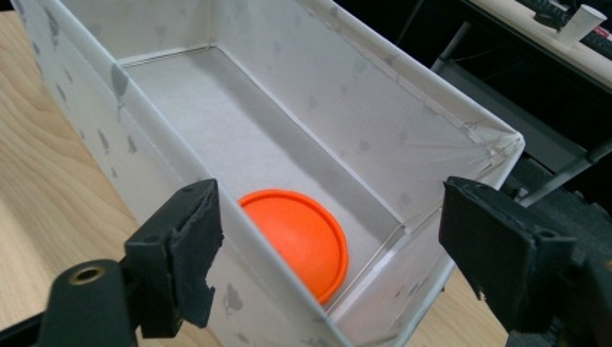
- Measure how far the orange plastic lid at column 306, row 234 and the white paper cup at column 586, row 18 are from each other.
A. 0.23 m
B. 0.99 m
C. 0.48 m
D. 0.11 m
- B
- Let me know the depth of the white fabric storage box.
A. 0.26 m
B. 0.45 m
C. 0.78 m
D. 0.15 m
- B
